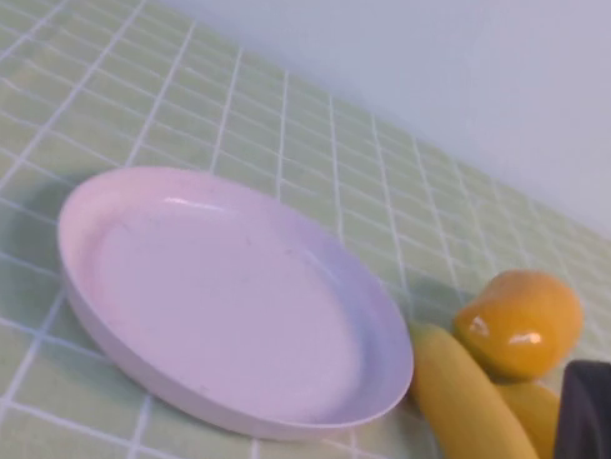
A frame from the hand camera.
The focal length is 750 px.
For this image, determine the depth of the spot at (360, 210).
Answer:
about 55.9 centimeters
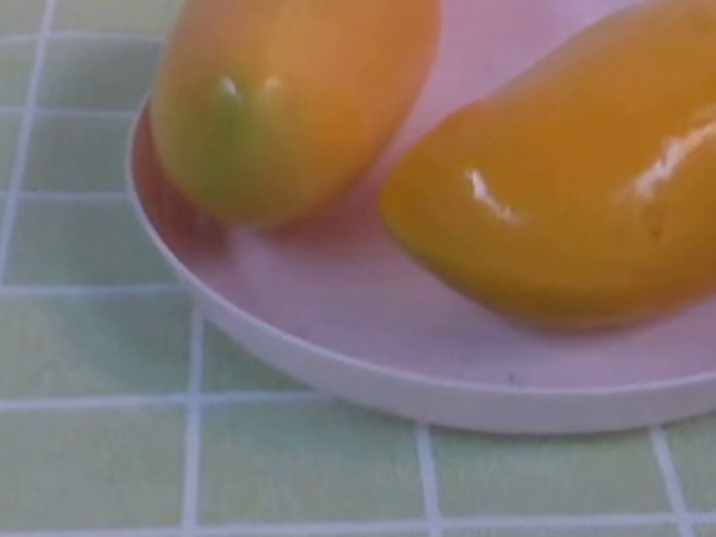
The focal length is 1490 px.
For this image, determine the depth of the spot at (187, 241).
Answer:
about 35.3 centimeters
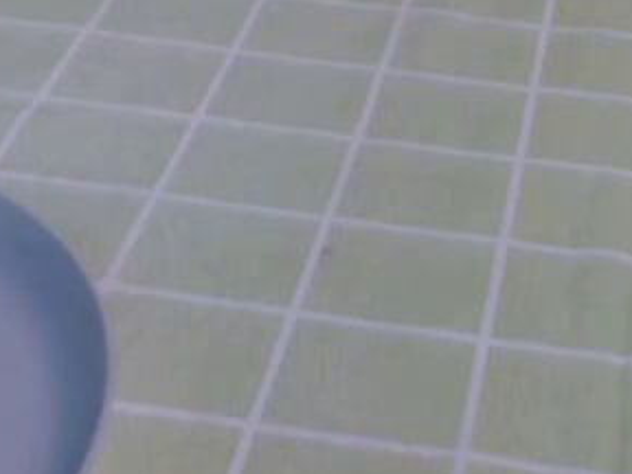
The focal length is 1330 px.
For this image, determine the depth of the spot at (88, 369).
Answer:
about 30.0 centimeters
